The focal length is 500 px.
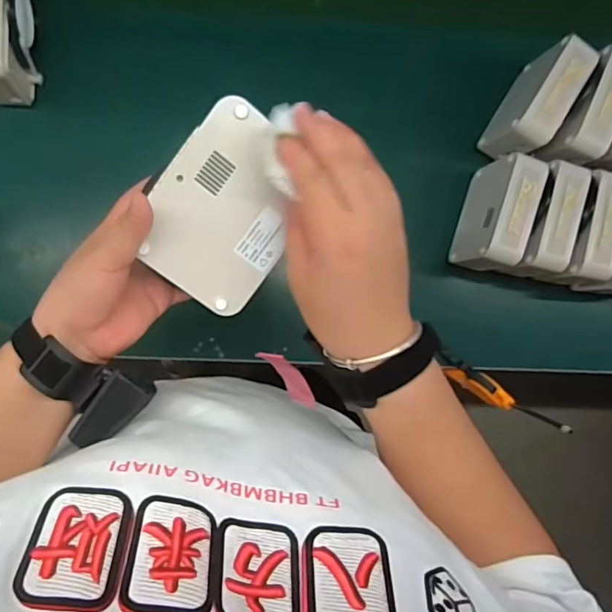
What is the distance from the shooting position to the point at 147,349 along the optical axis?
0.606 meters

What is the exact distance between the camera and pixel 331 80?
2.307ft

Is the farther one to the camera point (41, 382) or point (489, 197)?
point (489, 197)

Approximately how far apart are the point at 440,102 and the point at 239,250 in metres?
0.441

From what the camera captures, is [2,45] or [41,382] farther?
[2,45]

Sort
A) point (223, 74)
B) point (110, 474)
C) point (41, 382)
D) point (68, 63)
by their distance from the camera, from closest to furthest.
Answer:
point (110, 474) → point (41, 382) → point (68, 63) → point (223, 74)

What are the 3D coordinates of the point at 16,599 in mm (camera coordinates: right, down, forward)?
(-115, 117, 180)

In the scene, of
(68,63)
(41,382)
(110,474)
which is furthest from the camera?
(68,63)

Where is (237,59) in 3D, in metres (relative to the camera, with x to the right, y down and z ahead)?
(-0.097, -0.327, 0.685)

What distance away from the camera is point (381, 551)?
0.243 metres

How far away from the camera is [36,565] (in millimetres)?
193

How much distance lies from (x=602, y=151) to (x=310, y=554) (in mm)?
603

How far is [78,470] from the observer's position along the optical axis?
23.8cm

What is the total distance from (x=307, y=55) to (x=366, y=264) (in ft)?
1.617

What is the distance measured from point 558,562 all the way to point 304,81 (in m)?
0.616

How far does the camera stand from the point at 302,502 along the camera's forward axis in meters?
0.262

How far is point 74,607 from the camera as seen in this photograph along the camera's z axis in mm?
185

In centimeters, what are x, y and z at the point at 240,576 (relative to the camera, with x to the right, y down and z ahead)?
(-3.1, 12.5, 22.2)

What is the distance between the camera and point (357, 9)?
0.676 metres

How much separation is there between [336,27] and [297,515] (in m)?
0.637

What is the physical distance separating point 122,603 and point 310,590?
8.4 cm

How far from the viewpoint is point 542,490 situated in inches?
65.93

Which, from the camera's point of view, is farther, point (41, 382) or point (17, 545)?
point (41, 382)
